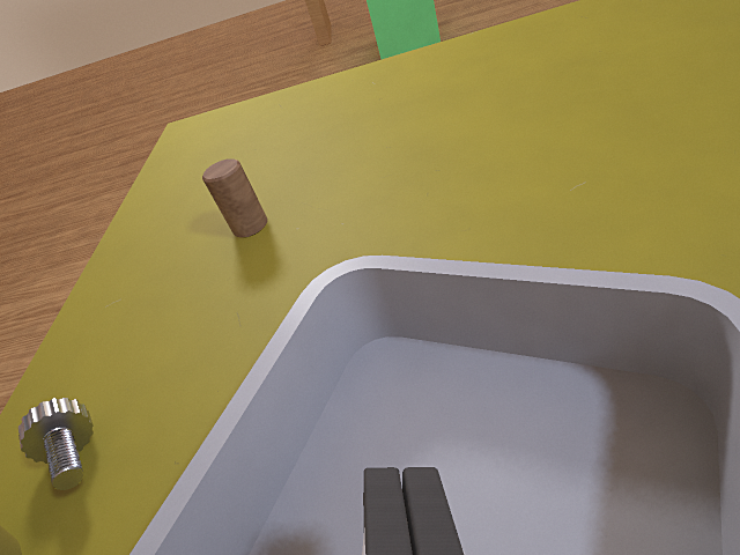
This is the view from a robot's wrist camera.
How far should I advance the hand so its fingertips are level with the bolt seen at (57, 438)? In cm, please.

Something like 10.8 centimeters.

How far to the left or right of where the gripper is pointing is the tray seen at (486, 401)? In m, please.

It's 0.041 meters right.

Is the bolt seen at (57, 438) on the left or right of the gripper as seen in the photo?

Left!

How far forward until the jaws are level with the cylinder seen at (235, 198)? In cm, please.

About 21.8 centimeters.

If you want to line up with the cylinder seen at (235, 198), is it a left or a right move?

Confirmed: left.

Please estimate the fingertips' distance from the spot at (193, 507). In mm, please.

Something like 75 millimeters.

